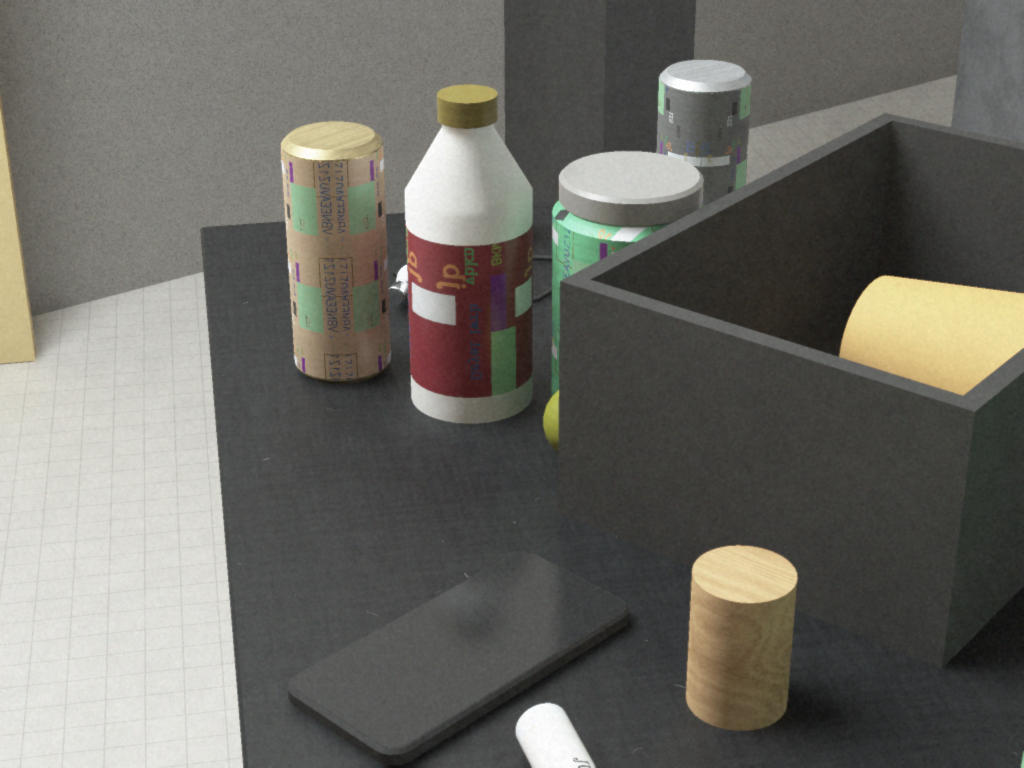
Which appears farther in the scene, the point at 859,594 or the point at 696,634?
the point at 859,594

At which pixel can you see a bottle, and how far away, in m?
(470, 267), 0.887 m

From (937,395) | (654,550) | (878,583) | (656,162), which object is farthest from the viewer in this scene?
(656,162)

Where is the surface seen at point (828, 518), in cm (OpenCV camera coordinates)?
(13.2, 5.6, 74.4)

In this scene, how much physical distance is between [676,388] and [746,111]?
30.3 cm

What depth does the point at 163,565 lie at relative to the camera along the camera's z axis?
2.422 meters

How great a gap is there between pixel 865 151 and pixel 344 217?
0.944 feet

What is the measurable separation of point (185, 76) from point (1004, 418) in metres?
2.619

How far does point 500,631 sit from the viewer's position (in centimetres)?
74.5

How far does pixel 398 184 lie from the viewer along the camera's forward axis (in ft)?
11.515

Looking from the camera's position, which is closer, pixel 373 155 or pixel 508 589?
pixel 508 589

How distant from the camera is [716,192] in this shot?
3.382ft

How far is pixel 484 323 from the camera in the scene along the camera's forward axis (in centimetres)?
90.2

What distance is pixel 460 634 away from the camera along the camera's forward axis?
2.440 feet

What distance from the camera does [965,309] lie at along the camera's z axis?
2.779 ft

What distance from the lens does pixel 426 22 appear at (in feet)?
11.180

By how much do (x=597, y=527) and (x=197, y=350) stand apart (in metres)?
2.263

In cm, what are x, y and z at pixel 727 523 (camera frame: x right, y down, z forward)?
(9.5, 6.1, 78.1)
